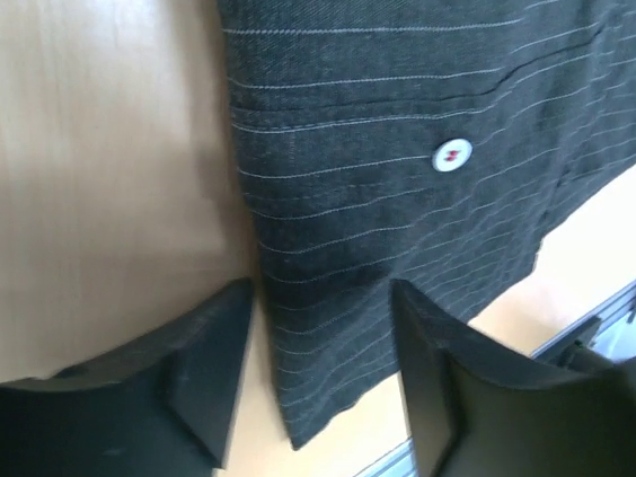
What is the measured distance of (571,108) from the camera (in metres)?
0.20

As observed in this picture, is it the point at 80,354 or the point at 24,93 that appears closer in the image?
the point at 24,93

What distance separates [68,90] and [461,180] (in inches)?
5.05

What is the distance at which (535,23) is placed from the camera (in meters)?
0.15

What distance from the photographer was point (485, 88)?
15.0cm

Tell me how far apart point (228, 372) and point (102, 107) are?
7.5 cm

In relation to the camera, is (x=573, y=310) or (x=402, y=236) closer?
(x=402, y=236)

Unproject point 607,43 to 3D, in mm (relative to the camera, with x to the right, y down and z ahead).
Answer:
(130, -88, 197)

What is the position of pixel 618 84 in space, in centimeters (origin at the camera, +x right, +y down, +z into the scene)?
(16.2, -8.4, 23.6)

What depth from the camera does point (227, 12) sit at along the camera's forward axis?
3.73 inches

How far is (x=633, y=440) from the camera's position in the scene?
35mm

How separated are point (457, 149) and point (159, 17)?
0.10 metres

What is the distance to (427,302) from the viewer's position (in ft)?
0.39

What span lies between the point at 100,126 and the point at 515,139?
0.16 metres

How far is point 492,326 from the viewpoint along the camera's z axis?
304mm

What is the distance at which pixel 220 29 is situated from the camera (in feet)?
0.36

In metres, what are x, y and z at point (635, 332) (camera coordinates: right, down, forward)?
(0.524, 0.155, 0.724)

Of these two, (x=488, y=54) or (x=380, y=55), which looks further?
(x=488, y=54)

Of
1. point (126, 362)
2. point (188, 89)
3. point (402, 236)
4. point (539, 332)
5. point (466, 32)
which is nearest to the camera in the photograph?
point (126, 362)

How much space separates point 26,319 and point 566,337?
51.3cm

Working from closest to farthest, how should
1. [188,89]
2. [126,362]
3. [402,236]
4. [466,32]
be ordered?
[126,362]
[188,89]
[466,32]
[402,236]

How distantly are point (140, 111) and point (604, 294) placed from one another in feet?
1.93

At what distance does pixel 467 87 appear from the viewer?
143 mm
